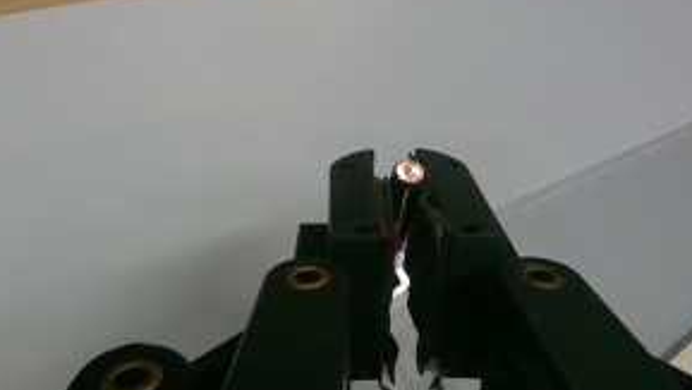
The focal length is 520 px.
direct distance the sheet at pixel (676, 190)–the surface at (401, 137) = 10.9 centimeters
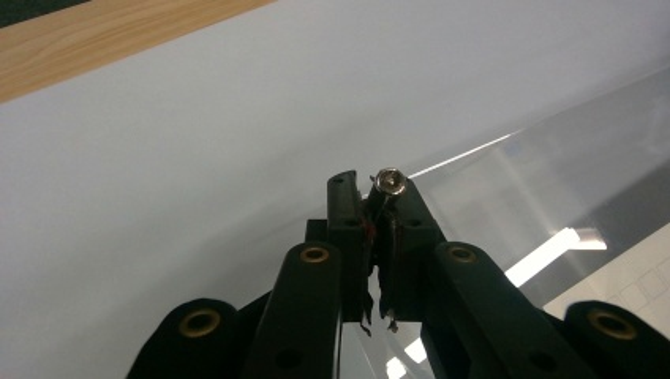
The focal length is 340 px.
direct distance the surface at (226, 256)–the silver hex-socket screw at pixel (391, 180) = 10.2 centimeters
